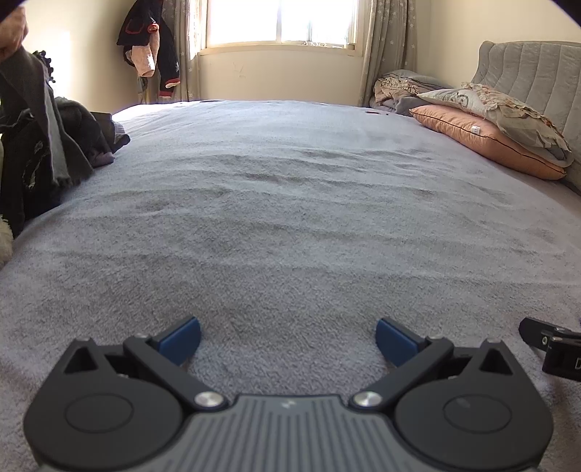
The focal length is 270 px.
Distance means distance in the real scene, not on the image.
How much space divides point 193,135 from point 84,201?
335 millimetres

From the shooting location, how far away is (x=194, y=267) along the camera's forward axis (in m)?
0.18

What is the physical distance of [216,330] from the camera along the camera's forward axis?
138 millimetres

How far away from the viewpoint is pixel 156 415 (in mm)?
50

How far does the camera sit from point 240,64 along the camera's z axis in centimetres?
194.0

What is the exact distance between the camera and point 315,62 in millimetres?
1910

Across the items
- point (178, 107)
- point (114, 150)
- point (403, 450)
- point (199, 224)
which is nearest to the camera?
point (403, 450)

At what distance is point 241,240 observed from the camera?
0.21 m

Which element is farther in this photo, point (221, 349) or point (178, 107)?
point (178, 107)

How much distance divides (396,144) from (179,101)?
7.192 ft

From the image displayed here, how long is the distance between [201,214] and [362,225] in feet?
0.48

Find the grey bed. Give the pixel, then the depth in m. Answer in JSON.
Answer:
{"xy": [290, 203], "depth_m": 0.262}

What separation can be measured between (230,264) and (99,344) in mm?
102

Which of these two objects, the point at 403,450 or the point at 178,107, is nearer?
the point at 403,450

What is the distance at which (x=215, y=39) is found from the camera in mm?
1865

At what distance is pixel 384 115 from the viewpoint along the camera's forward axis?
110.4cm

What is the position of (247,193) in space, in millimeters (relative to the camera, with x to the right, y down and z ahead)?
(-42, -65, 275)

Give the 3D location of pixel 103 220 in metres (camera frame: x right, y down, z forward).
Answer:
(-0.185, -0.035, 0.224)
